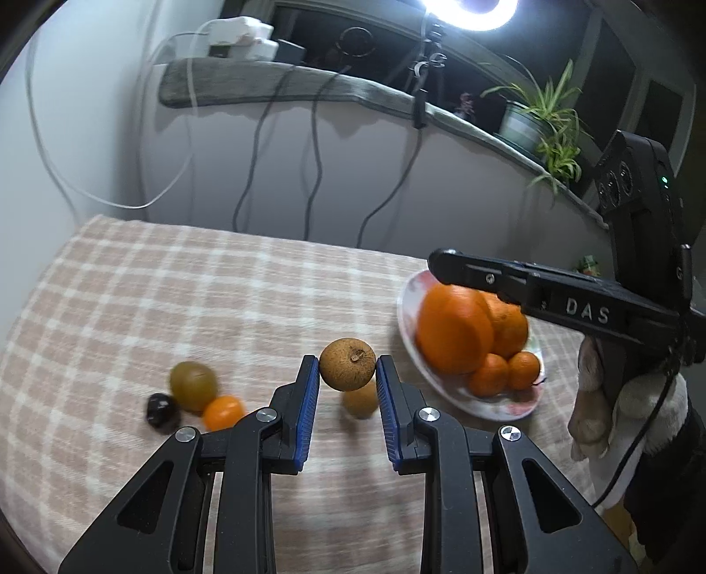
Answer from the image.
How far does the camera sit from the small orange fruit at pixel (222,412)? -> The distance from the camera to the small orange fruit at pixel (222,412) is 13.8 cm.
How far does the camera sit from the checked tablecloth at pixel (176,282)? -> The distance from the camera to the checked tablecloth at pixel (176,282) is 21.1 cm.
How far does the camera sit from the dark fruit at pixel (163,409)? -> The distance from the camera to the dark fruit at pixel (163,409) is 12.4 cm.
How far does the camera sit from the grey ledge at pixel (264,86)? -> The distance from the camera to the grey ledge at pixel (264,86) is 29.8 cm.
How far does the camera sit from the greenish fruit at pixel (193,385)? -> The distance from the camera to the greenish fruit at pixel (193,385) is 13.8 cm.
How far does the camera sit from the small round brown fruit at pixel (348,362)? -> The distance from the camera to the small round brown fruit at pixel (348,362) is 11.4 cm.
